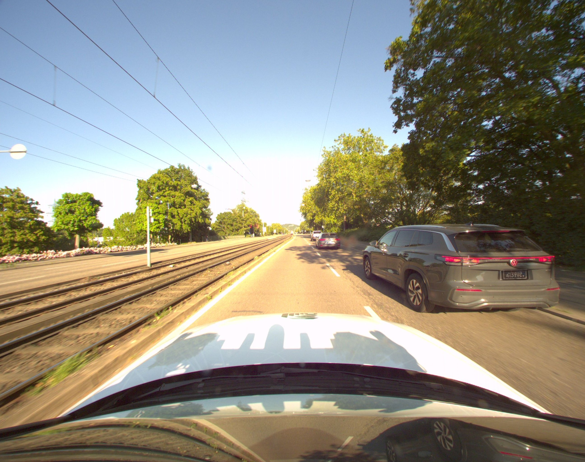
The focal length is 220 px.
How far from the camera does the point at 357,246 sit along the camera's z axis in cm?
1991

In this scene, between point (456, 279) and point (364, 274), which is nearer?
point (456, 279)

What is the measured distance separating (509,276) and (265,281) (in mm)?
5652

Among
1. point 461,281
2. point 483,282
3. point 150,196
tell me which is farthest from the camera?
point 150,196

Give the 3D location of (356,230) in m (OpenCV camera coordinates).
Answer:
(9.06, 0.17, 33.08)

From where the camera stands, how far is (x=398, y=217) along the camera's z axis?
2103cm

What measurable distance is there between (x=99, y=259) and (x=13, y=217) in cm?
1771

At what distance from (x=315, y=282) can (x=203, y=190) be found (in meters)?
46.9

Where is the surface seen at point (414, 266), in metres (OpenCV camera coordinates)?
(2.25, 0.70, 4.20)

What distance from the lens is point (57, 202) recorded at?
21.9m

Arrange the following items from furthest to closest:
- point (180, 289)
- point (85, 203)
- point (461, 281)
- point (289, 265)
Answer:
1. point (85, 203)
2. point (289, 265)
3. point (180, 289)
4. point (461, 281)

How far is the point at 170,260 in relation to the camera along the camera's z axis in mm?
14733

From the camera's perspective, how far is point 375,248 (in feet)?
19.7

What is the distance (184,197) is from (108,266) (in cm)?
3070

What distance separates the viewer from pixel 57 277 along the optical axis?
10237 mm

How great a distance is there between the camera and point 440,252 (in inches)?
138

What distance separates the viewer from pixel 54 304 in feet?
20.0

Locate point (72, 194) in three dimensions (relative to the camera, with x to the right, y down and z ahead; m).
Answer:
(-23.85, -3.74, 23.30)

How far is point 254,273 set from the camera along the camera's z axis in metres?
7.97

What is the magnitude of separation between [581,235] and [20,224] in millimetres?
46824

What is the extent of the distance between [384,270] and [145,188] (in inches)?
1793

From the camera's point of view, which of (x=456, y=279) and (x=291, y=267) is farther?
(x=291, y=267)

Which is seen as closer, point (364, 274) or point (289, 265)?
point (364, 274)
